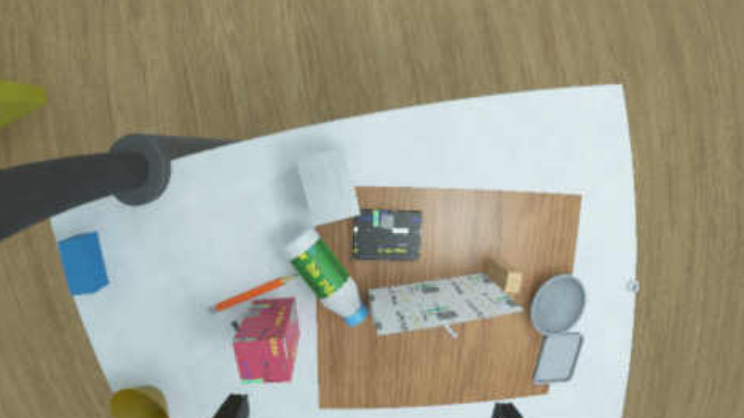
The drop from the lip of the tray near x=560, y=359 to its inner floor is 0.8 centimeters.
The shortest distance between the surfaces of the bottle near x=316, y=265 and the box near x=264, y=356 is 3.0 centimeters.
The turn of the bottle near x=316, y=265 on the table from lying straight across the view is 55°.
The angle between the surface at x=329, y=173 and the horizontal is 0°.
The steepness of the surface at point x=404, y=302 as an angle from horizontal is 90°.
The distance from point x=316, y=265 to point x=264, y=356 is 11.6 centimeters.
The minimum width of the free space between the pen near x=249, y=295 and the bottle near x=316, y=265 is 1.2 centimeters.
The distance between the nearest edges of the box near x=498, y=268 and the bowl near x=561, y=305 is 5.0 centimeters.
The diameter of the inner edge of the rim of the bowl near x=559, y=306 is 8.2 centimeters.
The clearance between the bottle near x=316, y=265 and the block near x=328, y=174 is 0.7 centimeters.
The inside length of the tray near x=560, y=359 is 7.7 centimeters.
